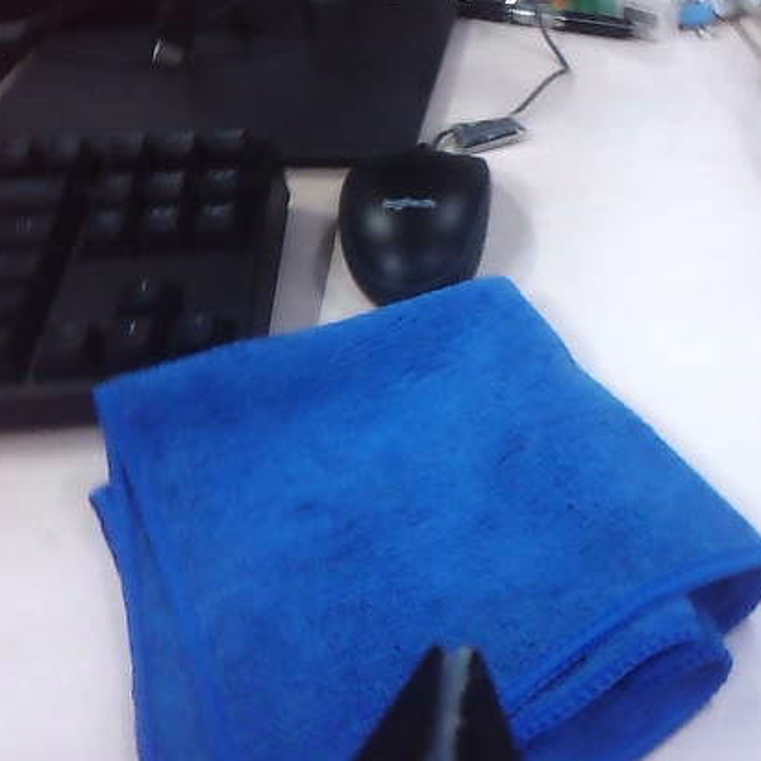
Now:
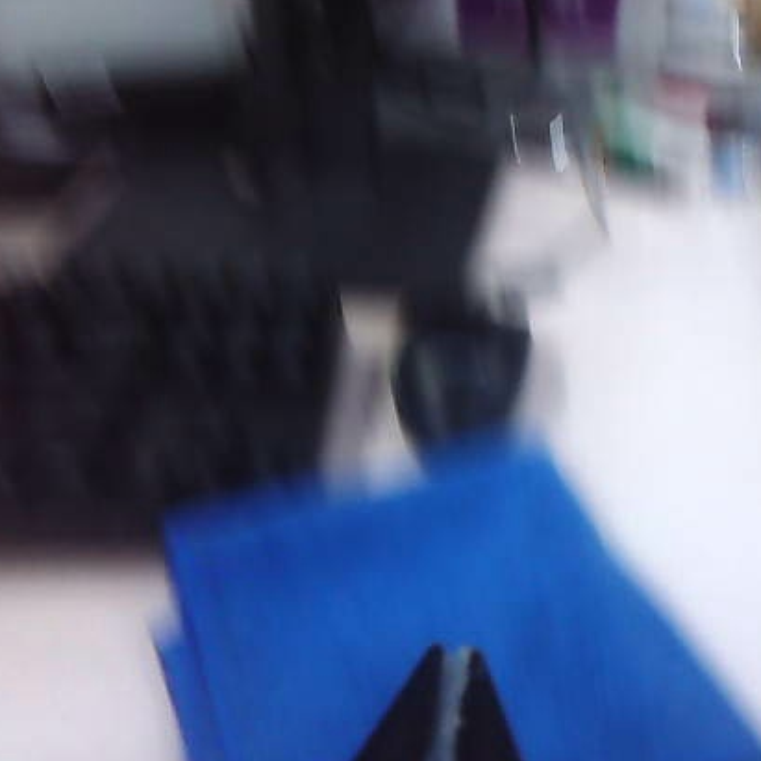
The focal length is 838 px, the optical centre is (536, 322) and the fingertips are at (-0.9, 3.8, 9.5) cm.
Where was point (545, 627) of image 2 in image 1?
[517, 449]
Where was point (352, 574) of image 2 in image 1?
[304, 421]
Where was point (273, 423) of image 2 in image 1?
[211, 291]
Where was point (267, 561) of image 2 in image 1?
[207, 411]
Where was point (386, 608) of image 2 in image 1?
[342, 448]
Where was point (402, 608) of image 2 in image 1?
[361, 447]
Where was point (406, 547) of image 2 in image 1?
[359, 383]
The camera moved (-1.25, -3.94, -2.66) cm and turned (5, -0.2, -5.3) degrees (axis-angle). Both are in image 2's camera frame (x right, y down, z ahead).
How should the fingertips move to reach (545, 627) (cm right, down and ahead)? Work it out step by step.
Match in image 1: (517, 449)
Lens distortion: small
Corrected for the turn = (517, 449) rotated by (-5, 0.2, 5.3) degrees = (504, 523)
Disparity in y = 523 - 627 = -104 px
Pixels from centre = 523 - 322 = 201 px
Depth = (focal length · move down - pixels from centre · move ahead) / disparity = (838 · (-3.94) - 201 · (-2.66)) / (-104) = (-3301.72 - (-534.66)) / (-104) = -2767.06 / (-104) = 26.6 cm
Right of the camera = (x - centre x) · depth / focal length = (545 - 536) · 26.6 / 838 = 0.3 cm
Down from the camera = (y - centre y) · depth / focal length = (627 - 322) · 26.6 / 838 = 9.7 cm
From the fingertips = (right, down, depth) - fingertips = (0.3, 9.7, 26.6) - (-0.9, 3.8, 9.5) = (1.2, 5.9, 17.1) cm
Would closing now pinch that exact spot? no
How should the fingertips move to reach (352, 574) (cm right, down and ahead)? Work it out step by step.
Match in image 1: (304, 421)
Lens distortion: small
Corrected for the turn = (304, 421) rotated by (-5, 0.2, 5.3) degrees = (292, 474)
Disparity in y = 474 - 574 = -100 px
Pixels from centre = 474 - 322 = 152 px
Depth = (focal length · move down - pixels from centre · move ahead) / disparity = (838 · (-3.94) - 152 · (-2.66)) / (-100) = (-3301.72 - (-404.32)) / (-100) = -2897.4 / (-100) = 29.0 cm
Right of the camera = (x - centre x) · depth / focal length = (352 - 536) · 29.0 / 838 = -6.4 cm
Down from the camera = (y - centre y) · depth / focal length = (574 - 322) · 29.0 / 838 = 8.7 cm
From the fingertips = (right, down, depth) - fingertips = (-6.4, 8.7, 29.0) - (-0.9, 3.8, 9.5) = (-5.5, 4.9, 19.5) cm
Would closing now pinch that exact spot? no
